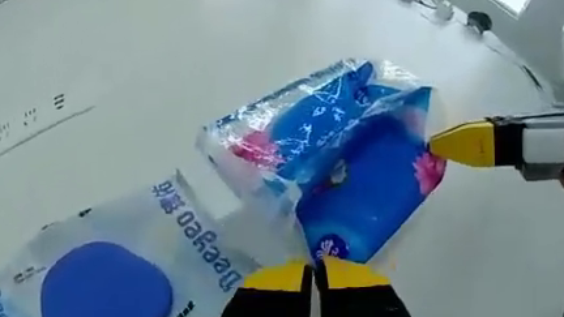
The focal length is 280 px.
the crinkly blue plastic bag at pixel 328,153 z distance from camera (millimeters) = 134
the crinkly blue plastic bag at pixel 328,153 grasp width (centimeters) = 11
